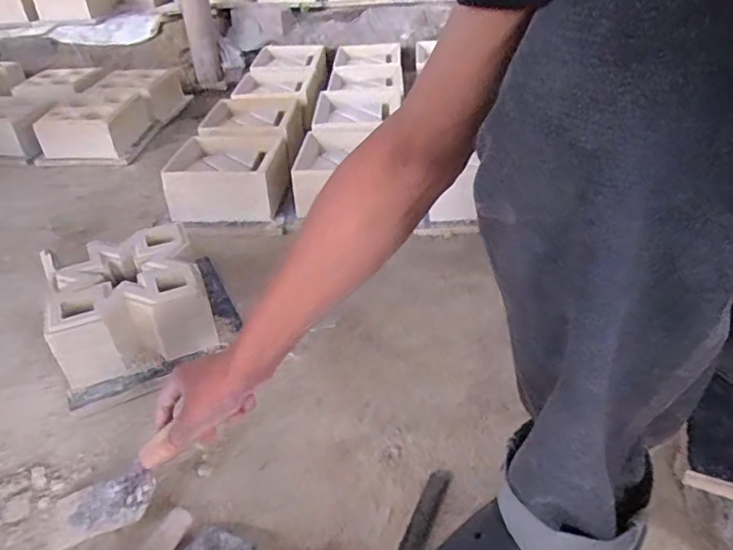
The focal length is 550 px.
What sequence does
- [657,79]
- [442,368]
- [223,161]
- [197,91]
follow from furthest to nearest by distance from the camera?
1. [197,91]
2. [223,161]
3. [442,368]
4. [657,79]

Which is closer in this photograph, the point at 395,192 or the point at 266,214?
the point at 395,192

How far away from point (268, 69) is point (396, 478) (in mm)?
1384

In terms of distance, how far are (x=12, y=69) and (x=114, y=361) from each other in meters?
1.50

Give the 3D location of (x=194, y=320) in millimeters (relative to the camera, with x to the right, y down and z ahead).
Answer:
(-239, 63, 761)

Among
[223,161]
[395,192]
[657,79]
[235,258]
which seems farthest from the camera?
[223,161]

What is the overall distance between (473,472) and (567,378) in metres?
0.35

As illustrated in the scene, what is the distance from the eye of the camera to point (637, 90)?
0.20 m

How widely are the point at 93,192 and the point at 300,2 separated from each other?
1173 millimetres

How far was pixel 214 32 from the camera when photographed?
6.835ft

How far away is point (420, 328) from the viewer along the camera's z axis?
0.83 metres

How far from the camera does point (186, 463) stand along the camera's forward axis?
0.65 m

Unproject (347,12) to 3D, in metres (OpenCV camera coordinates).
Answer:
(-0.072, -0.971, 2.032)

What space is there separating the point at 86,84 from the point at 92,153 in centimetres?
33.7

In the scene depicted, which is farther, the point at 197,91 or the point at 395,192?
the point at 197,91

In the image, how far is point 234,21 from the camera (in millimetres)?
2016

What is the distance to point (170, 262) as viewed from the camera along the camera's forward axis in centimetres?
78.9

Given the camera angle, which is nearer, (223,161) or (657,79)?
(657,79)

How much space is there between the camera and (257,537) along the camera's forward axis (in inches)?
22.83

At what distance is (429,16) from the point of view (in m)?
1.99

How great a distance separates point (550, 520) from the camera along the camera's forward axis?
38.6 centimetres

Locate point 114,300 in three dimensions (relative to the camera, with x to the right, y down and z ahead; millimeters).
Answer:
(-336, 34, 734)
